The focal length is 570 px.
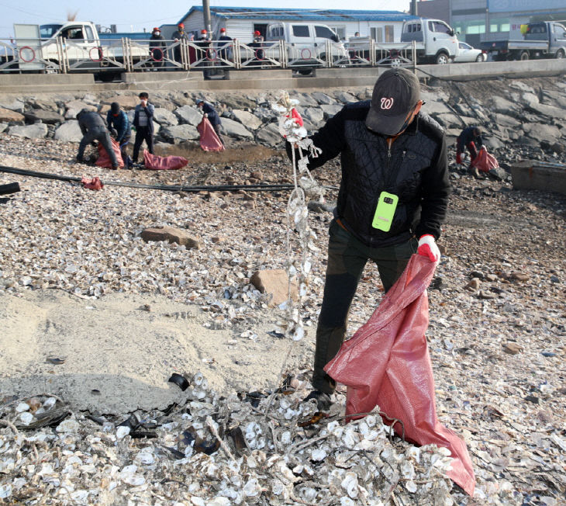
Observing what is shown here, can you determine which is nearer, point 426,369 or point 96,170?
point 426,369

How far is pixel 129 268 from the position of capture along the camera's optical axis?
5.46m

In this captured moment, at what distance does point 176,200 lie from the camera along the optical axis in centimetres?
841

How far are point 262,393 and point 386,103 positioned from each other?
1778 mm

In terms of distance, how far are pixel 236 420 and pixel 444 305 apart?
10.3 ft

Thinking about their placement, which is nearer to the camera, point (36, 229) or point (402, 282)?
point (402, 282)

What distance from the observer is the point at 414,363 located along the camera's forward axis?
8.76 ft

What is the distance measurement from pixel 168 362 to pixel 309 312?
1.62m

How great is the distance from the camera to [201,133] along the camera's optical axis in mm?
13086

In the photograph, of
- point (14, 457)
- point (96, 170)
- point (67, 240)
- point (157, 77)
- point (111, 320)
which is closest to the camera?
point (14, 457)

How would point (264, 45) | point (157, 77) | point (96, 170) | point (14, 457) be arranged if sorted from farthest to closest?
point (264, 45) → point (157, 77) → point (96, 170) → point (14, 457)

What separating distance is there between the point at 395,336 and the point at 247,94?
14.7 meters

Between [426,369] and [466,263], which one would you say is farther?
[466,263]

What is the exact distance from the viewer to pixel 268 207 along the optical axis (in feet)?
28.2

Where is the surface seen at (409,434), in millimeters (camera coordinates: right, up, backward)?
(605, -867, -2701)

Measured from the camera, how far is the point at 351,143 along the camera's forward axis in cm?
286

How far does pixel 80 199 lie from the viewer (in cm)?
780

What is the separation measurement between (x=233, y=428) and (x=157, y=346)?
1101mm

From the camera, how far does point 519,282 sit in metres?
6.28

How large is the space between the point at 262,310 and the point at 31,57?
12619mm

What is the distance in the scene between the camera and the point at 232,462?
8.46 ft

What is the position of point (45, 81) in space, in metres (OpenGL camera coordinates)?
(-5.92, 4.26, -14.12)

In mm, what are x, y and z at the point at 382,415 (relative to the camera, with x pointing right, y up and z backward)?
(488, -795, -2773)
